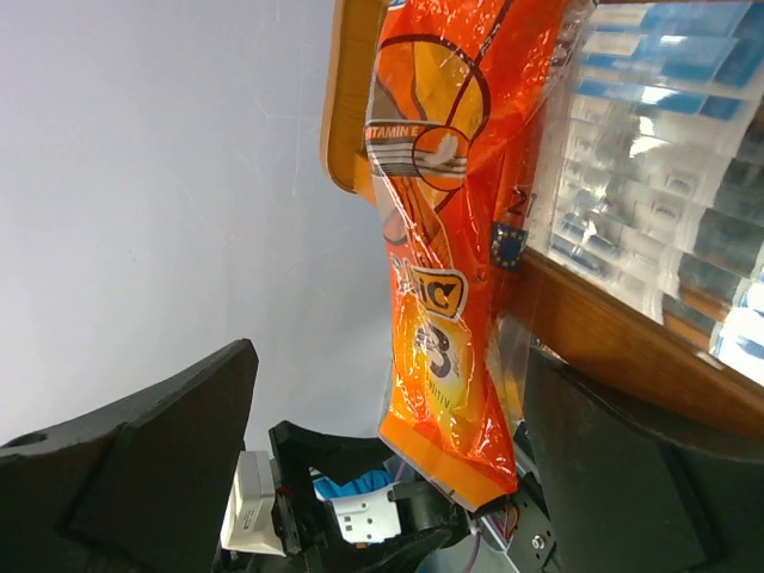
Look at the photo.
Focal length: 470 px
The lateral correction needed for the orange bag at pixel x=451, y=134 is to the right.
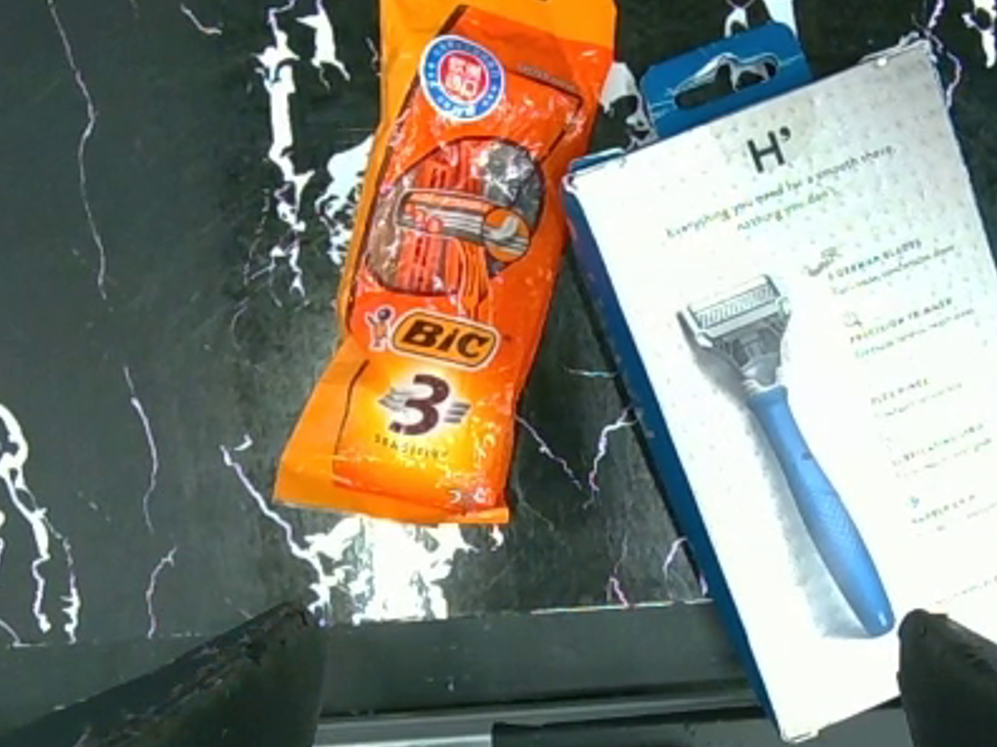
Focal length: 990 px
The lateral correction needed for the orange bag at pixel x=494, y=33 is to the left.
